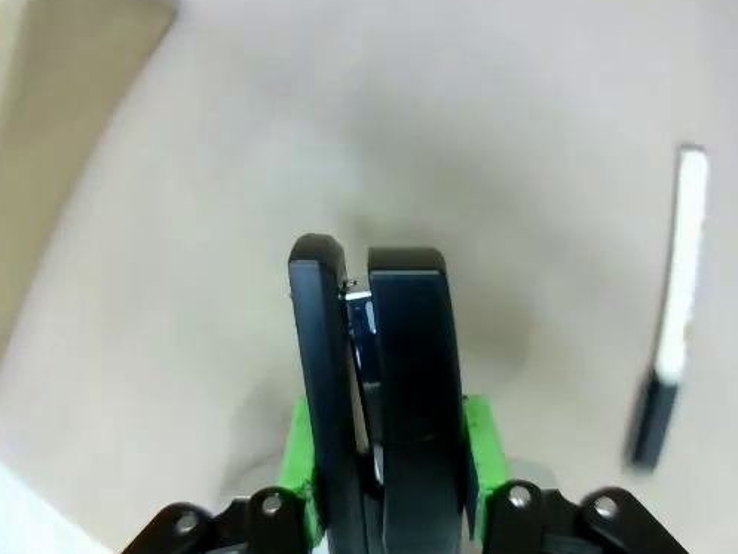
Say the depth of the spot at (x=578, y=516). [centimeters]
9.4 cm.
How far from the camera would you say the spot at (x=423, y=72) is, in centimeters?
Around 17.3 cm.
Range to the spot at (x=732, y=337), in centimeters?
That's 18.9 cm.
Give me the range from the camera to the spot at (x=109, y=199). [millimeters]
196 mm.
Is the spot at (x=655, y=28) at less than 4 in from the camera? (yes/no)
No
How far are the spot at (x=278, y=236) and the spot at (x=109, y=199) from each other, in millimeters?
It comes to 71 mm.
